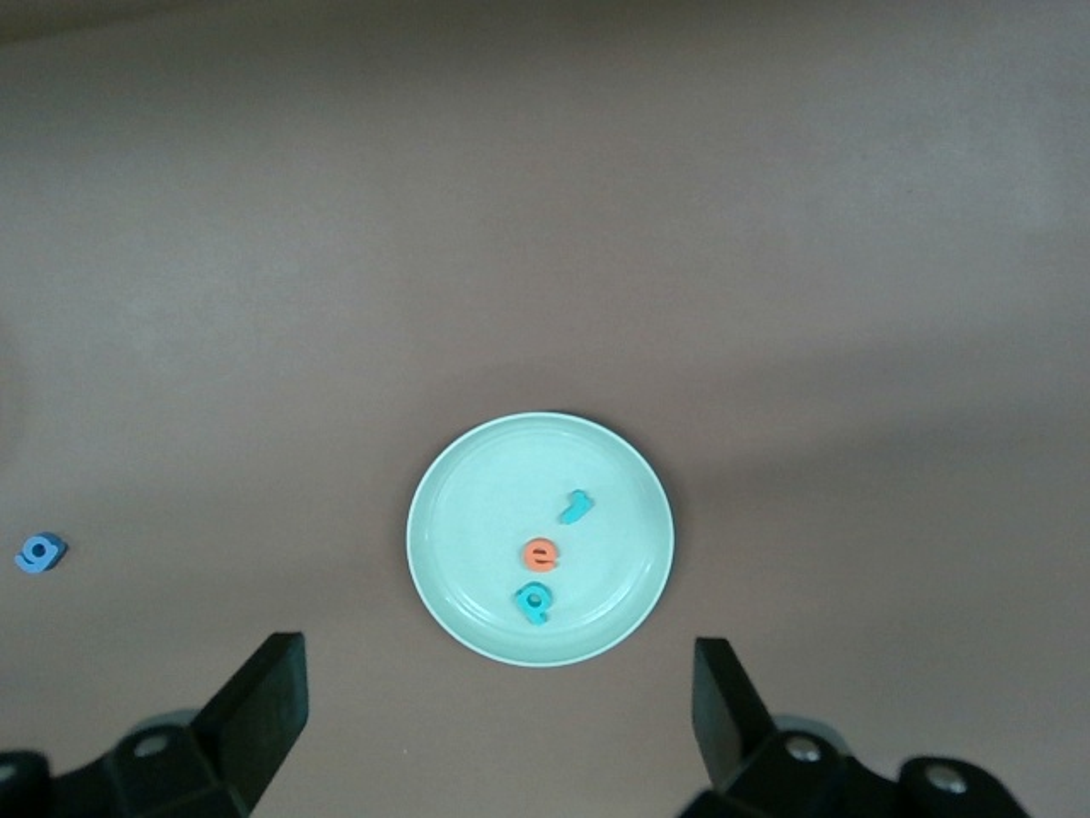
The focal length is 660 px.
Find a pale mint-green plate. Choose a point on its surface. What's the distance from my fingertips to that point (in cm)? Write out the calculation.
Where the fingertips would meet: pixel (505, 651), depth ≈ 16.4 cm
Pale mint-green plate: pixel (501, 484), depth ≈ 50.2 cm
Forward = object depth - fingertip depth = 50.2 - 16.4 = 33.8 cm
Right of the fingertips ≈ -2.5 cm
Down from the fingertips ≈ -0.4 cm
Distance = √(forward² + right² + down²) = √(33.8² + (-2.5)² + (-0.4)²) = 33.9 cm
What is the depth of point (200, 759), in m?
0.106
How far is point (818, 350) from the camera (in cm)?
48.9
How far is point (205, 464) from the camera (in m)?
0.504
